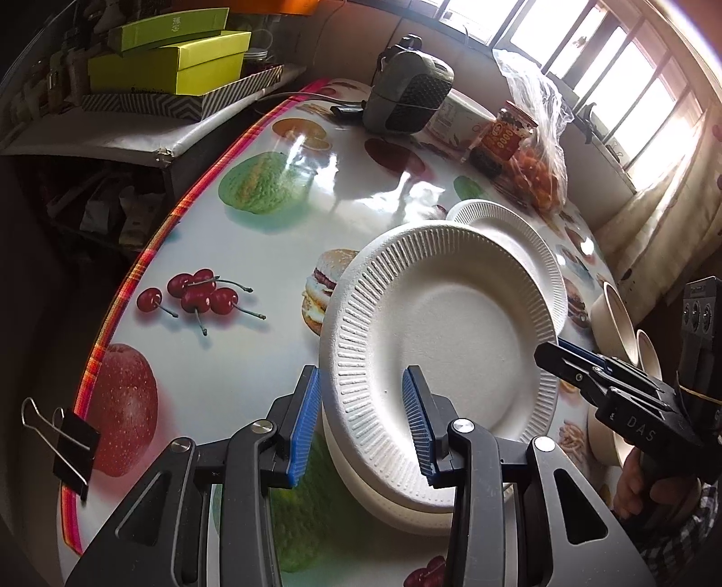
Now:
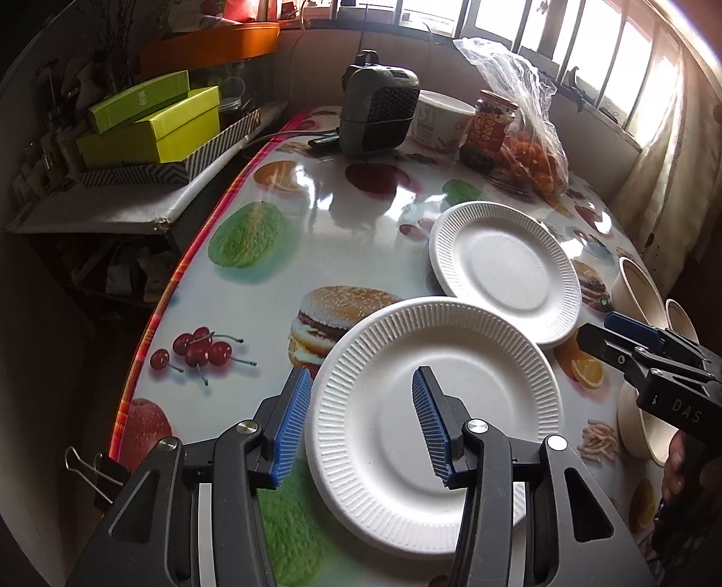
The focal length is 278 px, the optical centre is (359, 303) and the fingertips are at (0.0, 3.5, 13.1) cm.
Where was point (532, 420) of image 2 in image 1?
[519, 420]
